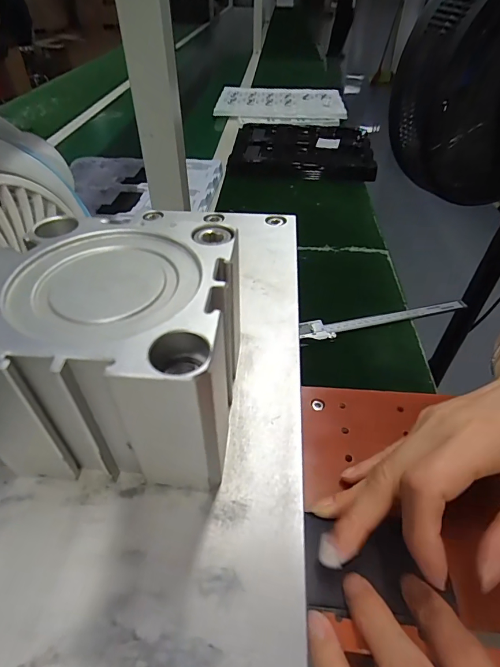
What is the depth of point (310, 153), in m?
0.918
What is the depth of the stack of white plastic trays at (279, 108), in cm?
118.9
